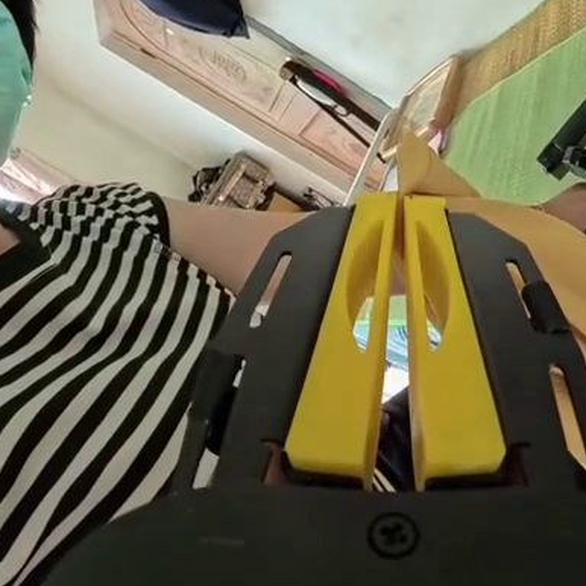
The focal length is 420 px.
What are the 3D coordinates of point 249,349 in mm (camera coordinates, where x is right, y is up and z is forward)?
(-8, -11, 81)

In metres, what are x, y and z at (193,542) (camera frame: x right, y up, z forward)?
(-0.015, -0.034, 0.054)

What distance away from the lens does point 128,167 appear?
3.832 meters

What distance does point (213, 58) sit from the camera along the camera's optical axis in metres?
2.733

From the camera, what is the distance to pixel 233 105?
3.225m

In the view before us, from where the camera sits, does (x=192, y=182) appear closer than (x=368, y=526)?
No

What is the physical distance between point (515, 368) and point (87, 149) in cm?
439.4

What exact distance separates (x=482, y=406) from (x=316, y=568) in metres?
0.037

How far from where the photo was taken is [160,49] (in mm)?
2726

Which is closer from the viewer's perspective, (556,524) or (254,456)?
(556,524)

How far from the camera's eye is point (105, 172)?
12.422 ft

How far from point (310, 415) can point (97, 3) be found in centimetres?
341.2

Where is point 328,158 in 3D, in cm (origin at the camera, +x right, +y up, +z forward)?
(26.9, 108.4, 332.4)

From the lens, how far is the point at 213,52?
265.4 centimetres

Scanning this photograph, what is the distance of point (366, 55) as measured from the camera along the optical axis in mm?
1962

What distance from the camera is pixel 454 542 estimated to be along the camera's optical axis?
0.048m

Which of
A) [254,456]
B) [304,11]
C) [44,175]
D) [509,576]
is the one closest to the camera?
[509,576]

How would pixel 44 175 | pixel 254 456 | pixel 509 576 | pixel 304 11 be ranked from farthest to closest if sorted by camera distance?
pixel 44 175 → pixel 304 11 → pixel 254 456 → pixel 509 576

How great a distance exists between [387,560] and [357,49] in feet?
7.580

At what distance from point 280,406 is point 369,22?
2.086 meters

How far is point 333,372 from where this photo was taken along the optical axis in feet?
0.248

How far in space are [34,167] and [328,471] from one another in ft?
14.706

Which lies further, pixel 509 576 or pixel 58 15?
pixel 58 15
